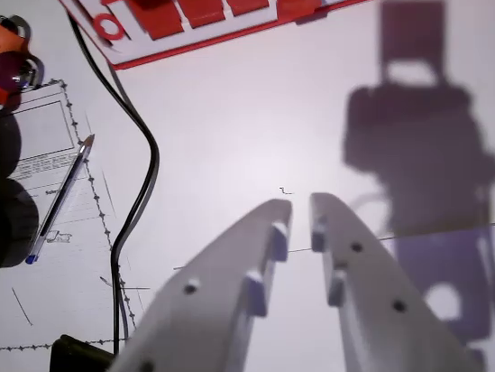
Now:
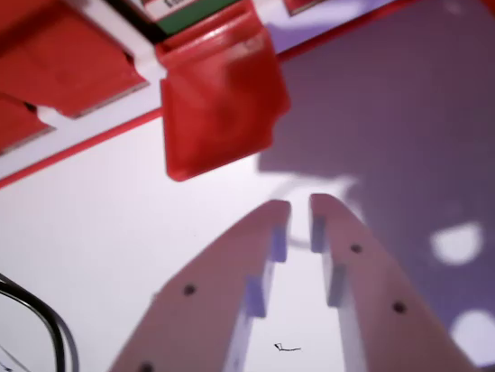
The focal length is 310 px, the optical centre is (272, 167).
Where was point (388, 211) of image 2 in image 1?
[351, 99]
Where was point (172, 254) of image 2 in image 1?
[237, 111]
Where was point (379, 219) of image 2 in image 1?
[346, 103]
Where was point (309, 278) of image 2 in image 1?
[306, 137]
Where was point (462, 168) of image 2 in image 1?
[387, 78]
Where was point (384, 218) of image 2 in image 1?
[349, 102]
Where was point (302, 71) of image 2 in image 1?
[321, 21]
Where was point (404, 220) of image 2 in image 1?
[359, 105]
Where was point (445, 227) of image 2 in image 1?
[379, 112]
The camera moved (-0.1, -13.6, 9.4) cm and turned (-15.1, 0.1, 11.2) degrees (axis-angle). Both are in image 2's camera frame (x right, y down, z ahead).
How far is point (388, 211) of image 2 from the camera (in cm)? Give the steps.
Same point in image 1: (351, 99)
Lens distortion: small
Without the rotation = (351, 99) rotated by (15.1, -0.1, -11.2) degrees = (334, -10)
Disparity in y = -10 − 211 = -221 px
Pixels from centre = -10 − 167 = -177 px
Depth = (focal length × move down − pixels from centre × move ahead) ÷ disparity = (310 × (-13.6) − (-177) × 9.4) ÷ (-221) = (-4216 − (-1663.8)) ÷ (-221) = -2552.2 ÷ (-221) = 11.5 cm
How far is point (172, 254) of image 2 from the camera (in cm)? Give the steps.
Same point in image 1: (237, 111)
Lens distortion: small
Without the rotation = (237, 111) rotated by (15.1, -0.1, -11.2) degrees = (214, 30)
Disparity in y = 30 − 254 = -224 px
Pixels from centre = 30 − 167 = -137 px
Depth = (focal length × move down − pixels from centre × move ahead) ÷ disparity = (310 × (-13.6) − (-137) × 9.4) ÷ (-224) = (-4216 − (-1287.8)) ÷ (-224) = -2928.2 ÷ (-224) = 13.1 cm
